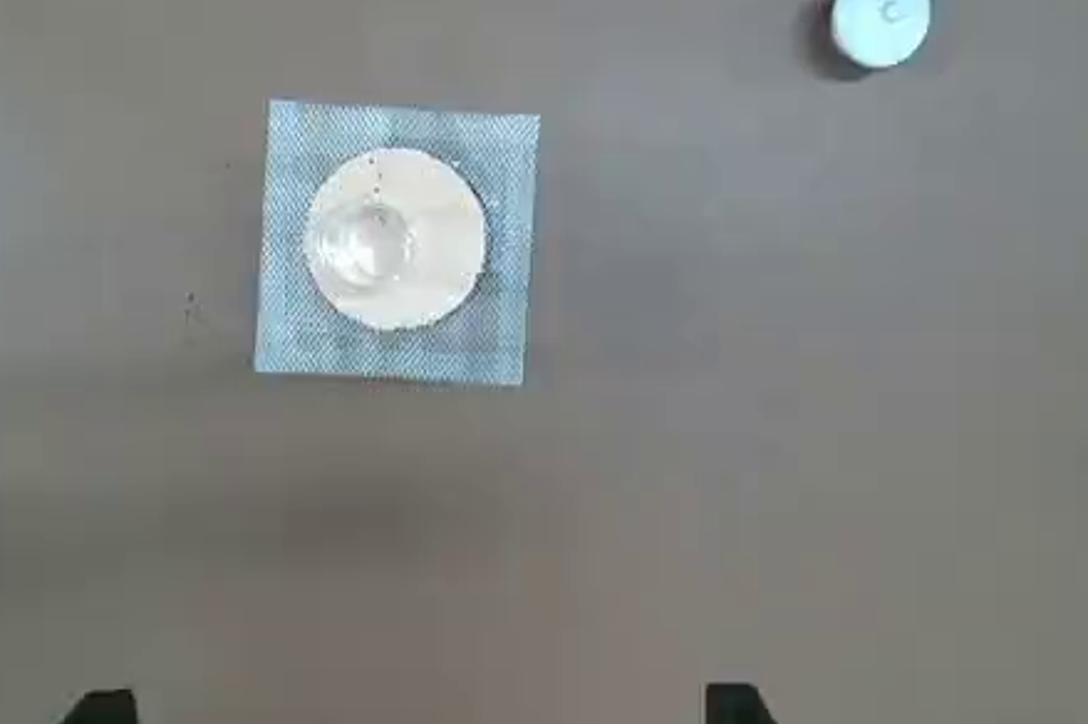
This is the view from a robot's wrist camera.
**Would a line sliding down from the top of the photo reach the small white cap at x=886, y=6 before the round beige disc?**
yes

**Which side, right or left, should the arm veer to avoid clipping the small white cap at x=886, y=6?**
left

